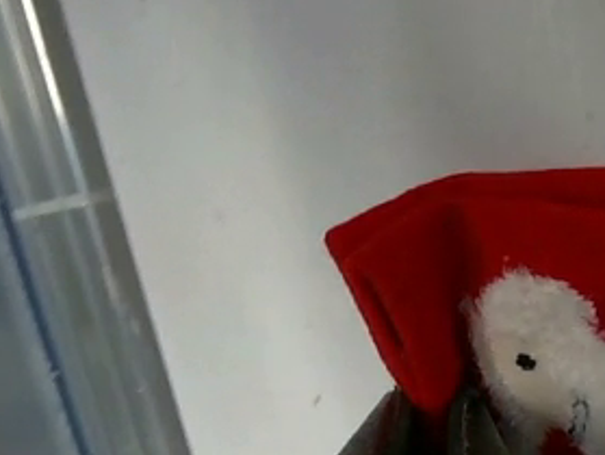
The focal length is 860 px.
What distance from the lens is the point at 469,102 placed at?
140mm

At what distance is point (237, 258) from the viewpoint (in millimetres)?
214

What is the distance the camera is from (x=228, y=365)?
0.232 metres

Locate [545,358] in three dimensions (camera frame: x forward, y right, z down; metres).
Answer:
(0.125, 0.037, 0.020)

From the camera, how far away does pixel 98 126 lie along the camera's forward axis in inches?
10.09

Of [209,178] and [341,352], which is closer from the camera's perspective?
[341,352]

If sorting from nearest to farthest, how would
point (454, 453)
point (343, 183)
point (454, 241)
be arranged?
point (454, 453) < point (454, 241) < point (343, 183)

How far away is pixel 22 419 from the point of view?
395 millimetres

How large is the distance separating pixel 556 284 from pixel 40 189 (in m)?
0.215

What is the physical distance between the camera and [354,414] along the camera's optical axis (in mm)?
190

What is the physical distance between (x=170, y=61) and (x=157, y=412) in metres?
0.117

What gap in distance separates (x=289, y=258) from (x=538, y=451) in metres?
0.082

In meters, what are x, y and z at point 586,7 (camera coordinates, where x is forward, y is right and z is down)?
(0.117, 0.040, -0.031)

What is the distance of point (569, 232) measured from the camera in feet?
0.389

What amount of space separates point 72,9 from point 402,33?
12.9 cm

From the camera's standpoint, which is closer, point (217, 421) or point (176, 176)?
point (176, 176)

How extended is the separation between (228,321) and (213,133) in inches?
1.96

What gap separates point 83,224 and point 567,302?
0.191 m

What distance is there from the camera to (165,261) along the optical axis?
245mm

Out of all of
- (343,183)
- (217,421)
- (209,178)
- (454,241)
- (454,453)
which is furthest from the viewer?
(217,421)

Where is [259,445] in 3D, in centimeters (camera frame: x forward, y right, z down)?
(23.2, -1.1, 5.9)

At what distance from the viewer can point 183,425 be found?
267 mm

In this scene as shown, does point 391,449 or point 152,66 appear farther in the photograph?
point 152,66
